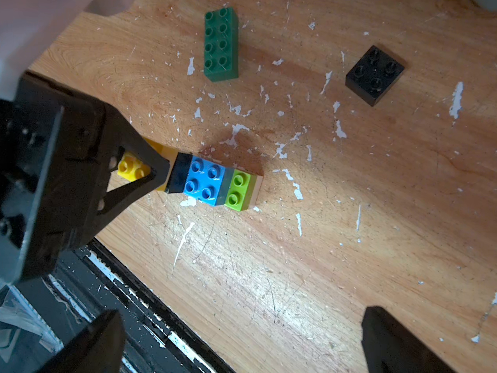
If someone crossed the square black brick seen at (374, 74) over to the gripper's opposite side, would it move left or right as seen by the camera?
left
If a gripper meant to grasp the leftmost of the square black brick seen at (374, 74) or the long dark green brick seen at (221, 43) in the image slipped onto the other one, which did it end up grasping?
the square black brick
